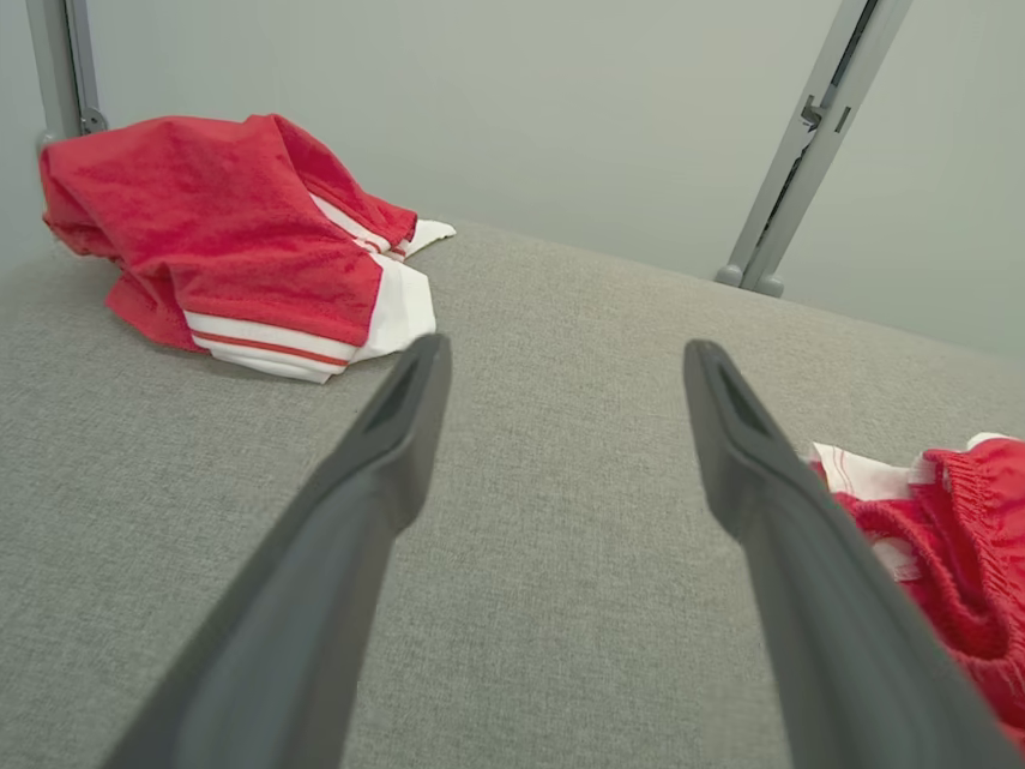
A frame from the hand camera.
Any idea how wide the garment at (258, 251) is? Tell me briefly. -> I'd estimate 121 mm.
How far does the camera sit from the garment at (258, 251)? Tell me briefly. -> The camera is 282 mm from the garment at (258, 251).
